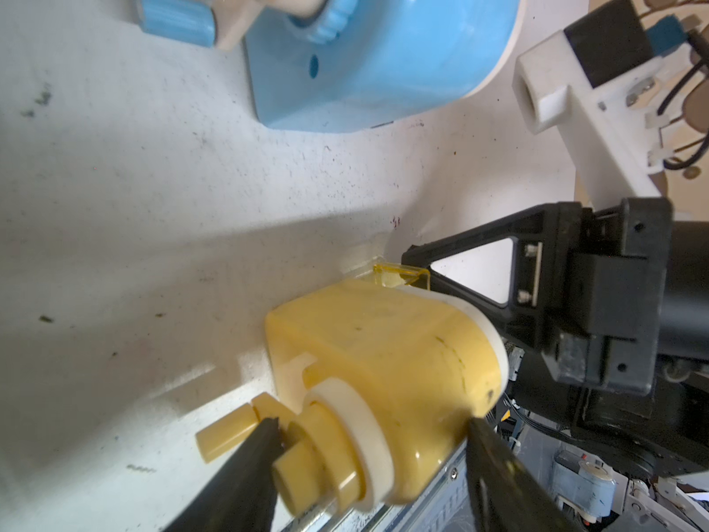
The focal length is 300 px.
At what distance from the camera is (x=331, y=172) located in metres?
0.146

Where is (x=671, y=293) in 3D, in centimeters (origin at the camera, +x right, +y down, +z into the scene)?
(13.1, 1.1, 11.4)

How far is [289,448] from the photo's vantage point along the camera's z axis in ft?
0.302

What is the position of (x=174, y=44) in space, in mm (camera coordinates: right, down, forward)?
(-58, -68, 101)

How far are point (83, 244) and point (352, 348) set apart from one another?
0.283 feet

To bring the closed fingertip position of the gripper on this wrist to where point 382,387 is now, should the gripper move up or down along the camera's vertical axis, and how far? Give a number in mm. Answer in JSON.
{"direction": "up", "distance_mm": 18}

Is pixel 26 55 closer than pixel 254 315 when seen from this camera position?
Yes

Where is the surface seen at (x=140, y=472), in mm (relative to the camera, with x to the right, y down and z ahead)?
(-76, 70, 112)

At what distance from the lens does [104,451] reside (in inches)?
4.12

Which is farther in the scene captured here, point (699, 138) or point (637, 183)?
point (699, 138)

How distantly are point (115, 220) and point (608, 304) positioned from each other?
17.4 cm

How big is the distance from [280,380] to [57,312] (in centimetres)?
7.8

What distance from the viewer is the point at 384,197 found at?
17.1 centimetres

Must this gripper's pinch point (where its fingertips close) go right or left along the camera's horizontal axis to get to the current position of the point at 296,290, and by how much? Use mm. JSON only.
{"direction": "left", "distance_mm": 33}

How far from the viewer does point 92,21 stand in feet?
0.292

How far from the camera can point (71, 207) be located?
0.091 m

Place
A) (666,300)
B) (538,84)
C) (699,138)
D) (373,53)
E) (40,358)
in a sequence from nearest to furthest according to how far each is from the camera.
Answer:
1. (373,53)
2. (40,358)
3. (666,300)
4. (538,84)
5. (699,138)

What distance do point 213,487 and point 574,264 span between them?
0.151 meters

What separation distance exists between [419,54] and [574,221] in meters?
0.108

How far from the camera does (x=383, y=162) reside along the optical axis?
167mm

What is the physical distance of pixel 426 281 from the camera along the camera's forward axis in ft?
0.540

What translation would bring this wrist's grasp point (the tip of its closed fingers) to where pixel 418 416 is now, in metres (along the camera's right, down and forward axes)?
(0.012, -0.010, -0.011)

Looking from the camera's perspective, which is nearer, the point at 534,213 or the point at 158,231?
the point at 158,231

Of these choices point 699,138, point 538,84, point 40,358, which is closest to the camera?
point 40,358

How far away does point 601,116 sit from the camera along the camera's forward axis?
131mm

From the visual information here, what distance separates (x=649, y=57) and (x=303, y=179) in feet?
0.540

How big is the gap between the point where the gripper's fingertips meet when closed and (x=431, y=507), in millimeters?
213
